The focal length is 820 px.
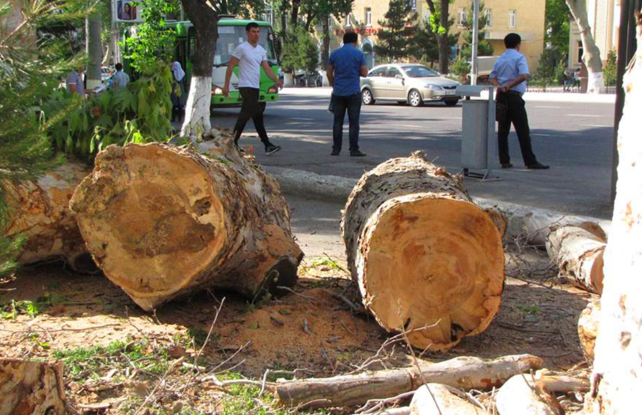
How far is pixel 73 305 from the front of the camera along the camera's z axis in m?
5.10

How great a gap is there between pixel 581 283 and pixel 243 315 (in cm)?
228

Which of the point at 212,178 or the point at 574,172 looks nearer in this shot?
the point at 212,178

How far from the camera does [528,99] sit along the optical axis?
102 feet

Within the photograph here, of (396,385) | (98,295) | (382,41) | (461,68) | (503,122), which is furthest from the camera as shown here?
(382,41)

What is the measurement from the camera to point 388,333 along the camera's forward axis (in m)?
4.51

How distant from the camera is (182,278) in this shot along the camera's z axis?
438cm

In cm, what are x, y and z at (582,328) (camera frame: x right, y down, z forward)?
(123, 57, 386)

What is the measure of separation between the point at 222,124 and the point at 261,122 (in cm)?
879

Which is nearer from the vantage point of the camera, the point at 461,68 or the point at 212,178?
the point at 212,178

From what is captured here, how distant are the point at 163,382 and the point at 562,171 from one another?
27.4 feet

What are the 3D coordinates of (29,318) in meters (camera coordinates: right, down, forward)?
(-1.70, 0.65, 4.79)

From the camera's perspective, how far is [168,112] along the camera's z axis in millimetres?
6306

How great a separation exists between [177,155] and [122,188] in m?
0.36

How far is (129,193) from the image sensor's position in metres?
4.43

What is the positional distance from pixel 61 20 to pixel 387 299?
2241 mm

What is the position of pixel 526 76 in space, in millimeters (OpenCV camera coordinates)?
(2565, -1635, 10269)

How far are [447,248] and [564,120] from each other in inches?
643

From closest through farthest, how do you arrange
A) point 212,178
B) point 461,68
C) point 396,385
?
point 396,385, point 212,178, point 461,68

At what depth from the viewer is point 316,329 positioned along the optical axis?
4.61 metres

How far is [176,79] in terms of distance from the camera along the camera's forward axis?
65.4 feet

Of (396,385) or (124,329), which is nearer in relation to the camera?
(396,385)

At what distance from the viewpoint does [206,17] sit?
44.6 ft
